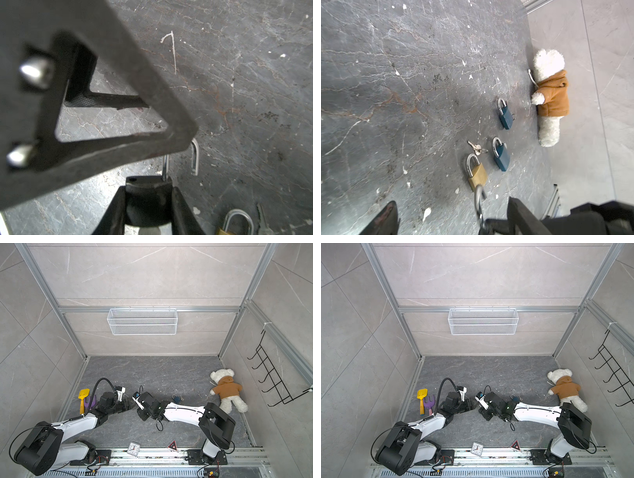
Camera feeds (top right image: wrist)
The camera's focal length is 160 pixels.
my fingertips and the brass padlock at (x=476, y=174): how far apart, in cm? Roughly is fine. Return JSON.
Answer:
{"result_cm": 14}
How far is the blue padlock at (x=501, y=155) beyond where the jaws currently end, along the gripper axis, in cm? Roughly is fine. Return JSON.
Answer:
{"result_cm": 17}
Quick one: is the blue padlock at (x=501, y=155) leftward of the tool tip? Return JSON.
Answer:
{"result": false}
